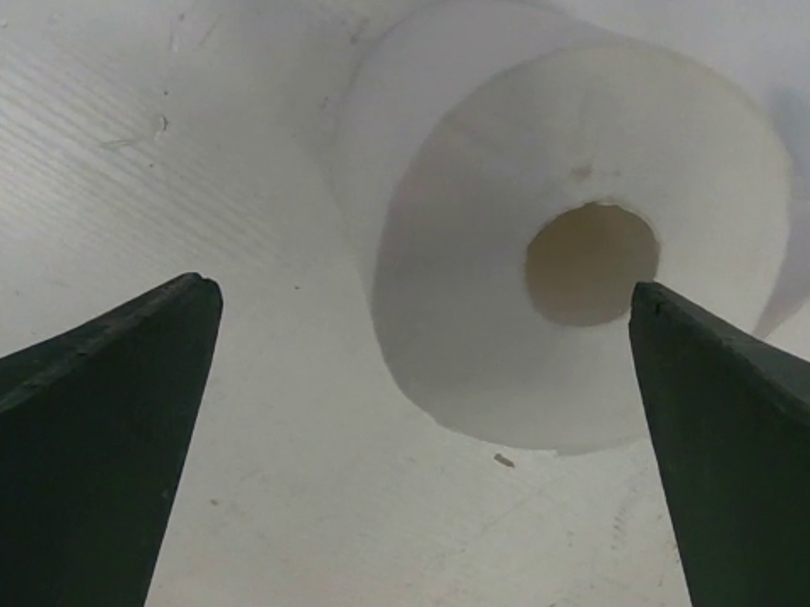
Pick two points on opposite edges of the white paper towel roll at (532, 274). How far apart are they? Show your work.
Real size ≈ 10.4 cm
Edge pixels: (479, 436), (611, 35)
Size in pixels = √((611 − 479)² + (436 − 35)²) = 422 px
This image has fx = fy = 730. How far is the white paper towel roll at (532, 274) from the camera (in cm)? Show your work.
Distance from the camera = focal length × real size / size in pixels = 730 × 10.4 / 422 = 18.0 cm
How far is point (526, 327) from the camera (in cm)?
18.0
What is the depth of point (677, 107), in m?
0.167
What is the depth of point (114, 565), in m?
0.105
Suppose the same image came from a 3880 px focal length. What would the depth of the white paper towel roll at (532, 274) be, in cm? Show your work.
Distance from the camera = focal length × real size / size in pixels = 3880 × 10.4 / 422 = 95.6 cm
